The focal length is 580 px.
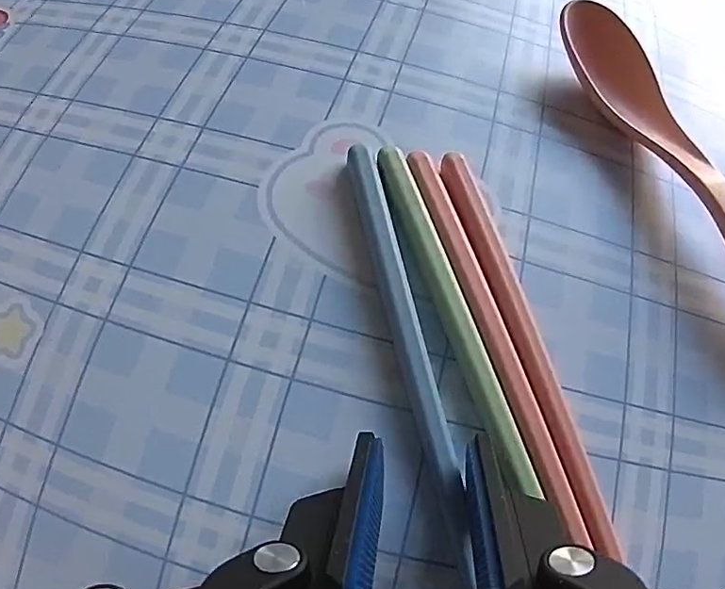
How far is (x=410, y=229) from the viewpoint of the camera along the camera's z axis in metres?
0.154

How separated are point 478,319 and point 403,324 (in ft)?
0.063

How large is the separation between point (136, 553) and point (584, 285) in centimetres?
13.8

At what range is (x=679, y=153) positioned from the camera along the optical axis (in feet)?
0.543

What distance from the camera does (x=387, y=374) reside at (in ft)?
0.463

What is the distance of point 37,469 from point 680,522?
0.164 meters

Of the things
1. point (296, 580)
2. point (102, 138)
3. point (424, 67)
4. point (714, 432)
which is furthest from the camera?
point (424, 67)

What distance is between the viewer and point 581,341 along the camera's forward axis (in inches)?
5.89

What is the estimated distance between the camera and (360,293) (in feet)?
0.492

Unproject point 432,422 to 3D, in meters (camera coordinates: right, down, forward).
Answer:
(0.016, 0.030, 0.132)

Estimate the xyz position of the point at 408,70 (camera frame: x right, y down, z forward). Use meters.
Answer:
(0.015, -0.077, 0.188)

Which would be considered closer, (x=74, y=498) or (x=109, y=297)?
(x=74, y=498)

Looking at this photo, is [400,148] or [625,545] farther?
[400,148]

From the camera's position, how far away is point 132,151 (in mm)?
164

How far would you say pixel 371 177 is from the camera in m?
0.158

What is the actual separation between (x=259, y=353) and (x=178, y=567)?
0.181 feet

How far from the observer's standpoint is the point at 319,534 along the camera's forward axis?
0.295 feet

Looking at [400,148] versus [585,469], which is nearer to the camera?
[585,469]

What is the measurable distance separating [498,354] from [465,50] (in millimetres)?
119

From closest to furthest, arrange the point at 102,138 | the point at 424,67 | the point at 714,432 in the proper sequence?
the point at 714,432
the point at 102,138
the point at 424,67

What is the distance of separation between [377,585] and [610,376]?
8.2 cm

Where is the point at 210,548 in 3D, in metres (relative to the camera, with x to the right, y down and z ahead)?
(-0.035, 0.056, 0.119)

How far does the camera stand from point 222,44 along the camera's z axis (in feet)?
0.613
